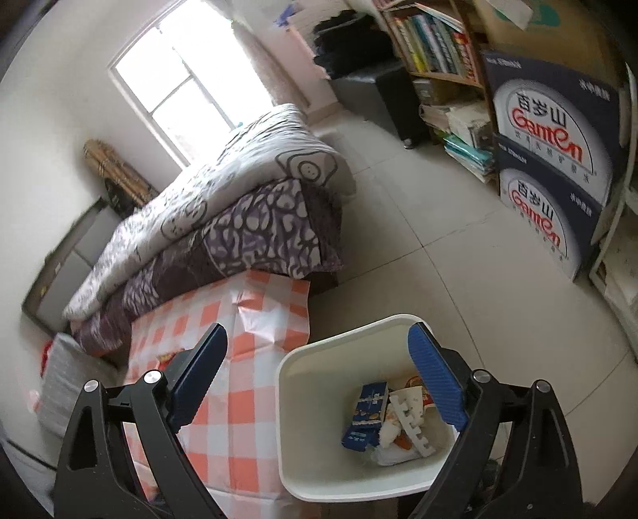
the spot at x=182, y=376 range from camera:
7.2 cm
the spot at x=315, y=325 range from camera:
67.6 cm
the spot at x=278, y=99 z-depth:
186.4 cm
